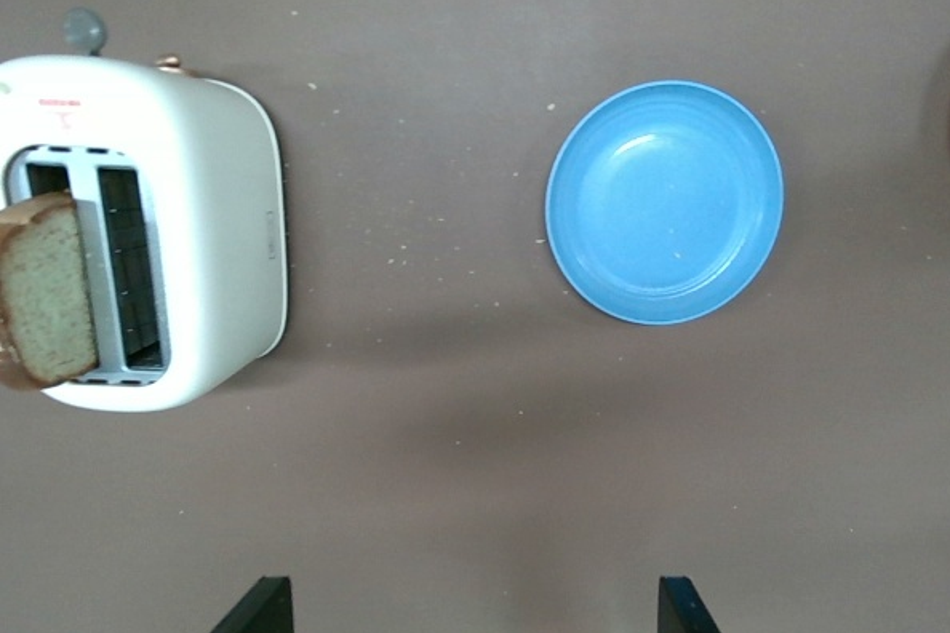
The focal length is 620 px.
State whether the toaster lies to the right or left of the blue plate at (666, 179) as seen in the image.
left
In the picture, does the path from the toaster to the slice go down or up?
down
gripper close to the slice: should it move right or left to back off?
right
